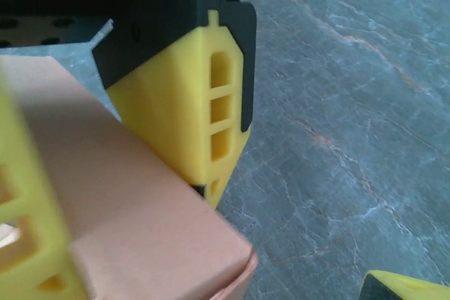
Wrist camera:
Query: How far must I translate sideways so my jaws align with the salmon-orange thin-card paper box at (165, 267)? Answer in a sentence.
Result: The lateral move that lines the hand up with the salmon-orange thin-card paper box at (165, 267) is 11 millimeters left.
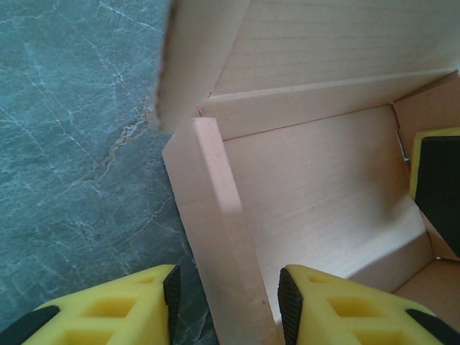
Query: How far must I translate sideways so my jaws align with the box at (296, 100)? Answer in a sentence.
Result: The lateral move that lines the hand up with the box at (296, 100) is 23 millimeters right.
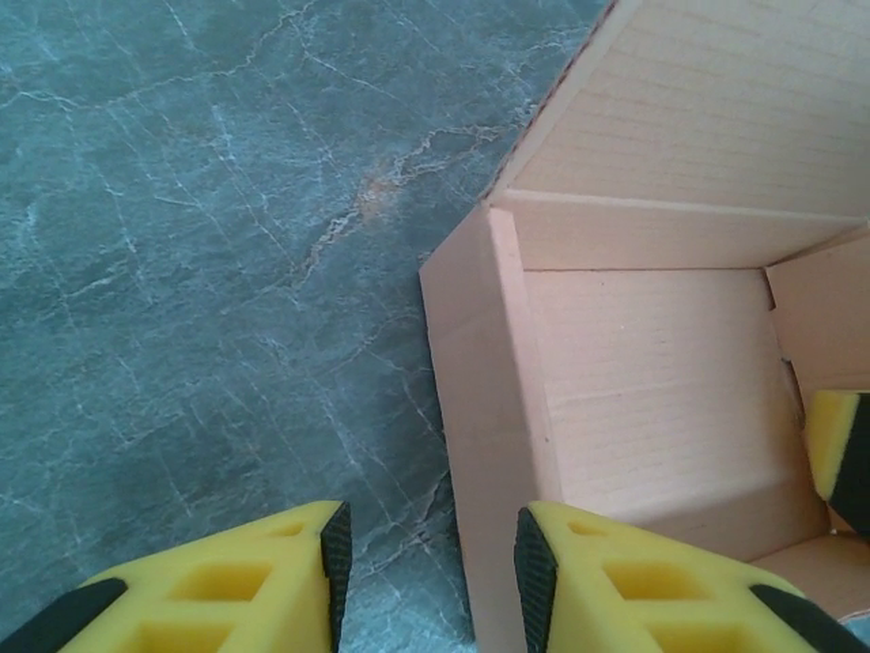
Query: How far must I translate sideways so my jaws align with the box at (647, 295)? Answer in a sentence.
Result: The lateral move that lines the hand up with the box at (647, 295) is 70 millimeters right.
